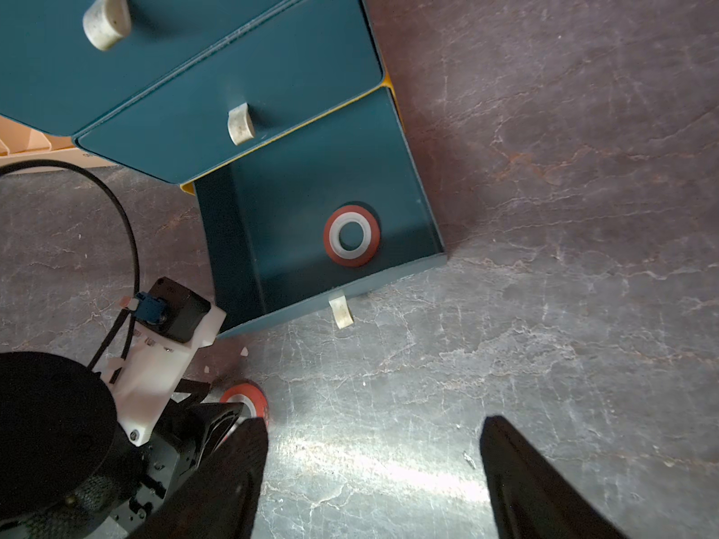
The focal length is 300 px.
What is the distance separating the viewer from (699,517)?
0.189 meters

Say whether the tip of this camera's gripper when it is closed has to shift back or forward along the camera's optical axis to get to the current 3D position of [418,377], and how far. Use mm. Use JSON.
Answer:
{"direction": "forward", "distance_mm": 157}

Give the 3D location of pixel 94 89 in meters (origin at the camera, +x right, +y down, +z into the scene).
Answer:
(-0.139, -0.089, 0.162)

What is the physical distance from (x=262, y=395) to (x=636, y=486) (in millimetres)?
296

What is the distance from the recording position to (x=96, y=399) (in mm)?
136

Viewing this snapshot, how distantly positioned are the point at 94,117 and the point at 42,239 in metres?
0.377

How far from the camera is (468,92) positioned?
0.263 m

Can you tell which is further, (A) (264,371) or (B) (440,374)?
(A) (264,371)

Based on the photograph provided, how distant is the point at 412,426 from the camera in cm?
25.1

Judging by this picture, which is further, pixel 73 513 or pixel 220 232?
pixel 220 232

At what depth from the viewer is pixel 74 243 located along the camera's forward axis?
1.332 ft

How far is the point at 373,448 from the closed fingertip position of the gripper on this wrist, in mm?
187

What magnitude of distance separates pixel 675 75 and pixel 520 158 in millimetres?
118

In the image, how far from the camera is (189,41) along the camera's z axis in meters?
0.150

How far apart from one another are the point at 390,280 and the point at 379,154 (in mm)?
113

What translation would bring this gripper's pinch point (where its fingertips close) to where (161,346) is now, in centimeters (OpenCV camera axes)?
(-13.0, -0.3, 10.2)

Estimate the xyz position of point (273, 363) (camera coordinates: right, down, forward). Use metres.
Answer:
(-0.082, 0.084, 0.297)

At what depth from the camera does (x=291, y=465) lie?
279 mm

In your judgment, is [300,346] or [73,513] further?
[300,346]

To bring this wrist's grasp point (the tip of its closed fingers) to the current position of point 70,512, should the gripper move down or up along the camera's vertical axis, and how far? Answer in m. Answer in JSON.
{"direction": "down", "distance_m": 0.066}

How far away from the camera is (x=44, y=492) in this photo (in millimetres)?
110

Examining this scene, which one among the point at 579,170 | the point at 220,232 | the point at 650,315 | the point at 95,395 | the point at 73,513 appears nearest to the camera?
the point at 95,395

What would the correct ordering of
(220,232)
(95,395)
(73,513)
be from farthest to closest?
1. (220,232)
2. (73,513)
3. (95,395)

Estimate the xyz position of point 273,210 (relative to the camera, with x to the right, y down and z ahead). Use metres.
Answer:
(-0.087, -0.056, 0.310)

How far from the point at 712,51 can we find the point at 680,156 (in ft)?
0.249

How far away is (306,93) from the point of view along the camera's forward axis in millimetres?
197

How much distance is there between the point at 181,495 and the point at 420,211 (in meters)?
0.235
